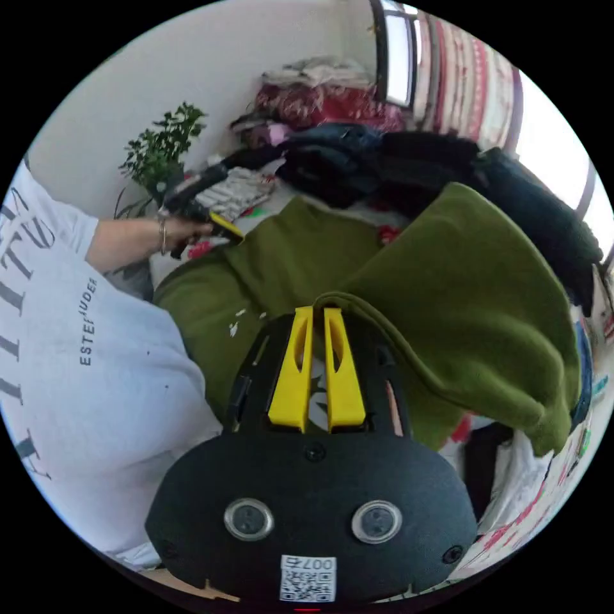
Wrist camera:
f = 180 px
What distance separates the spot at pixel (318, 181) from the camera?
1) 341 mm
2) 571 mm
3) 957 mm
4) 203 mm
2
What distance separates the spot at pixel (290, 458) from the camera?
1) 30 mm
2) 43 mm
2
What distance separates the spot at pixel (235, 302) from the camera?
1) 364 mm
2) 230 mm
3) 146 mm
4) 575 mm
1
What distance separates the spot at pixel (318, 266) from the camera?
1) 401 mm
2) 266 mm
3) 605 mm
1
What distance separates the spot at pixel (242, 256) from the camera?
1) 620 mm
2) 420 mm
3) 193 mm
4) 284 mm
2
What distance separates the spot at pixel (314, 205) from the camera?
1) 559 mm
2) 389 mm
1
